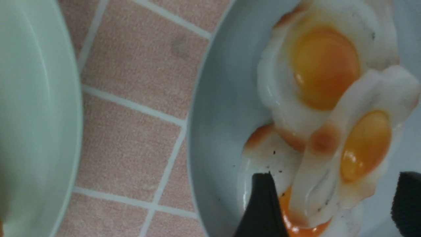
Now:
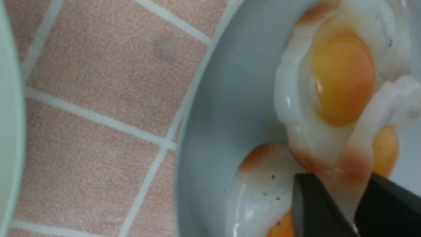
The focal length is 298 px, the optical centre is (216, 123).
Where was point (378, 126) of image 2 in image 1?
[363, 98]
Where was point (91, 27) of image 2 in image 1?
[123, 35]
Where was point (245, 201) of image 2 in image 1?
[255, 170]
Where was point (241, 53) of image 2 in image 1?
[242, 46]
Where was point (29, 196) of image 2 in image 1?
[84, 168]
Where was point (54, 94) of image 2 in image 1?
[99, 88]
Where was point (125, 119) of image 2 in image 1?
[153, 105]
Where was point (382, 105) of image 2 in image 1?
[365, 80]
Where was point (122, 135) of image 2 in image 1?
[151, 118]
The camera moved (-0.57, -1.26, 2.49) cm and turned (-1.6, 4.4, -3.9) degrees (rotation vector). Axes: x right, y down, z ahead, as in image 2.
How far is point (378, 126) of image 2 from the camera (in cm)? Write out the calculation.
In image 1: (363, 98)
Lens distortion: small
Corrected for the turn = (363, 98) rotated by (1.6, -4.4, 3.9) degrees = (337, 100)
Disparity in x = 337 - 378 = -41 px
Pixels from centre = 337 - 216 = 121 px
Depth = (focal length × move right - pixels from centre × move ahead) / disparity = (298 × (-0.57) - 121 × 2.49) / (-41) = (-169.86 - 301.29) / (-41) = -471.15 / (-41) = 11.5 cm
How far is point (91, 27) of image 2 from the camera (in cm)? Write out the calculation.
In image 1: (123, 35)
Lens distortion: small
Corrected for the turn = (123, 35) rotated by (1.6, -4.4, 3.9) degrees = (103, 16)
Disparity in x = 103 - 91 = 12 px
Pixels from centre = 103 - 216 = -113 px
Depth = (focal length × move right - pixels from centre × move ahead) / disparity = (298 × (-0.57) - (-113) × 2.49) / 12 = (-169.86 - (-281.37)) / 12 = 111.51 / 12 = 9.3 cm
